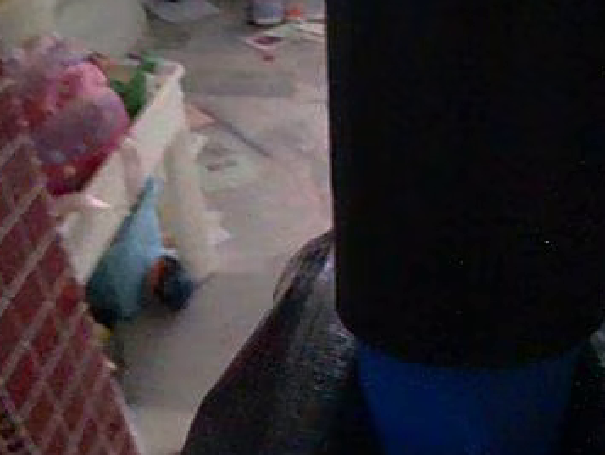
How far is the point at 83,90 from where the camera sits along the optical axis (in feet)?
2.851

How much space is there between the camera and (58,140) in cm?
83.4

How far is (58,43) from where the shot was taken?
882 mm

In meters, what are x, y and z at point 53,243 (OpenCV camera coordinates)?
(-0.231, 0.015, 0.677)

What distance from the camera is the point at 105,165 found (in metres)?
0.894

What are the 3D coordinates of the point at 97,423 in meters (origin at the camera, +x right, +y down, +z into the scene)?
(-0.221, 0.213, 0.785)

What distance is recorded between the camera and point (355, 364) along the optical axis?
0.063 meters

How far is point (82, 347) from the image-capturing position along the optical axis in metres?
0.746

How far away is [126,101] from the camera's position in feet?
3.309

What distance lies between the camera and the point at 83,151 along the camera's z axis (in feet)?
2.839

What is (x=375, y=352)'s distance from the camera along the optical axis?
0.060m

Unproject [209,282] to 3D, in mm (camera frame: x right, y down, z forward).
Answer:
(-167, 100, 1286)

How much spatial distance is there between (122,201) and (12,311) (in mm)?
330

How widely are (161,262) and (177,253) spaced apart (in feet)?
0.138
